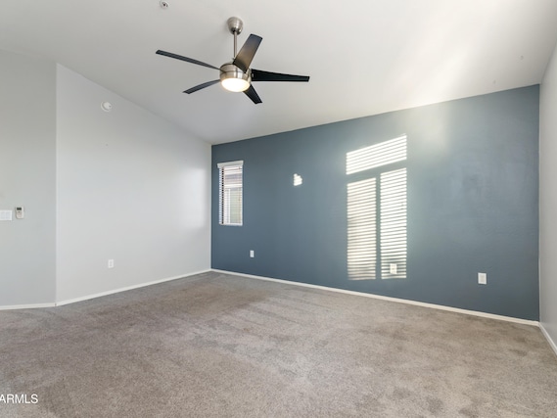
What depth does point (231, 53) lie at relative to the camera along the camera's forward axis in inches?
116

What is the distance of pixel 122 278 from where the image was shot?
421 cm

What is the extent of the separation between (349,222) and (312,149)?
1.26 metres

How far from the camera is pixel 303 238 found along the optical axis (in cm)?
444

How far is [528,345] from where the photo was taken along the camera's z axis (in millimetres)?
2439

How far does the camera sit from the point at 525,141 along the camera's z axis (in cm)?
292

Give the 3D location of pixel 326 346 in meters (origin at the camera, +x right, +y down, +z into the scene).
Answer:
(0.41, 1.18, 2.45)

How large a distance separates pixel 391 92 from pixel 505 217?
6.02 ft

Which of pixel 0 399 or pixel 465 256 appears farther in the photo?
pixel 465 256

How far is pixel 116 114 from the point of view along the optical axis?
4154 millimetres

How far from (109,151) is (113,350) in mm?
2818

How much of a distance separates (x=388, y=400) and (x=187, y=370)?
1378 millimetres

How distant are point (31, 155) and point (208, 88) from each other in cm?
226

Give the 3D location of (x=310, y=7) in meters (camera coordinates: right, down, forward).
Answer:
(0.26, -1.59, 2.24)

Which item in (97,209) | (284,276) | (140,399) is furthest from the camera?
(284,276)

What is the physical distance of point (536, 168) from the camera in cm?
287

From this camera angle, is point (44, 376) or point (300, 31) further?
point (300, 31)

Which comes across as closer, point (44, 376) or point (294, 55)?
point (44, 376)

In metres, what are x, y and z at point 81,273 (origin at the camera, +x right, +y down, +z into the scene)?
(-2.60, 0.85, 3.78)

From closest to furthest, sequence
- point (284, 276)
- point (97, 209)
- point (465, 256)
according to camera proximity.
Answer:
point (465, 256) < point (97, 209) < point (284, 276)

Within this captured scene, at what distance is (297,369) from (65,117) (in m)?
3.98

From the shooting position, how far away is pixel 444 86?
303cm

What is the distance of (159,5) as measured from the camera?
247cm
